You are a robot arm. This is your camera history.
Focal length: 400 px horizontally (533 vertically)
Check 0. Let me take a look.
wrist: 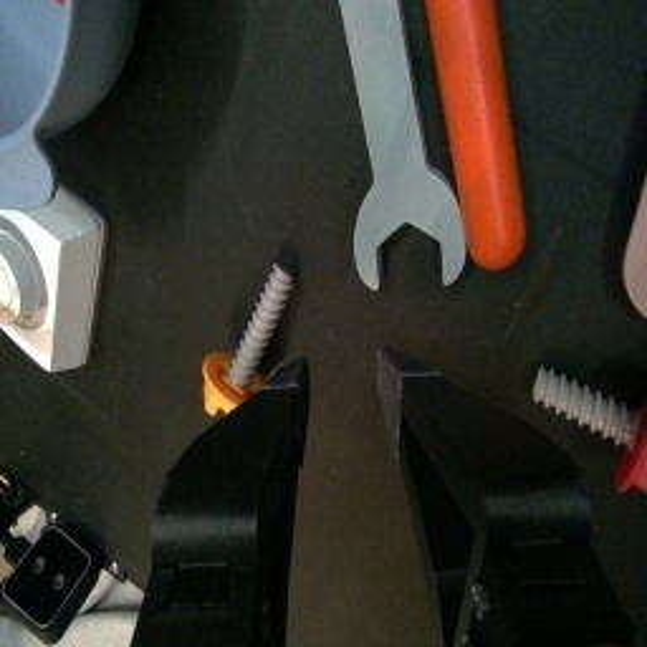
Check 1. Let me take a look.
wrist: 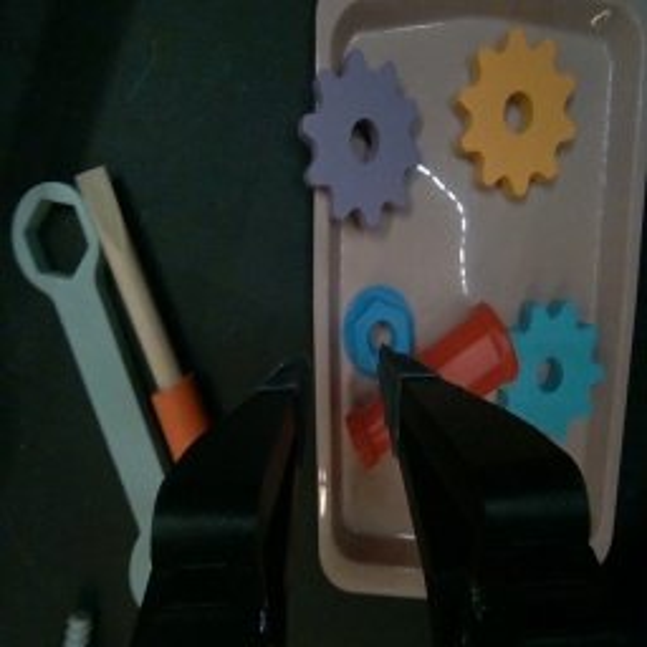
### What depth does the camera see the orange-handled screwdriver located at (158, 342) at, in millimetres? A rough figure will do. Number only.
154

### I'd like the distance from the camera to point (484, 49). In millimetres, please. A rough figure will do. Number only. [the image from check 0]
120

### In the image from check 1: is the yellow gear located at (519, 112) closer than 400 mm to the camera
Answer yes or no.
yes

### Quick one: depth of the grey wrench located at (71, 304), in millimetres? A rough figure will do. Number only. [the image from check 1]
153

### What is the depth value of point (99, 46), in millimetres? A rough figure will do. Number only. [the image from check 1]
149

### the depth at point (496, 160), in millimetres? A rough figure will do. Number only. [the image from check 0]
127

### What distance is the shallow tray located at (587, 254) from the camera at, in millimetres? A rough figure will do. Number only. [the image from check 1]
166

